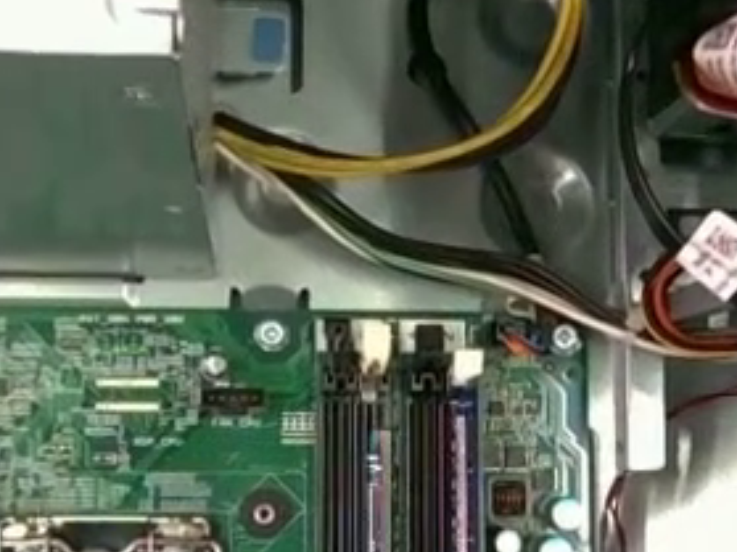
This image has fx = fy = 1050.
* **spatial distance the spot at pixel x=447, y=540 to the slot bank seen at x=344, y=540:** 2.4 centimeters
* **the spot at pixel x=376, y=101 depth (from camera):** 27.8 centimeters
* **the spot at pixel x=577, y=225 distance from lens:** 27.7 centimeters
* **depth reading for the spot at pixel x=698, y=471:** 27.6 centimeters
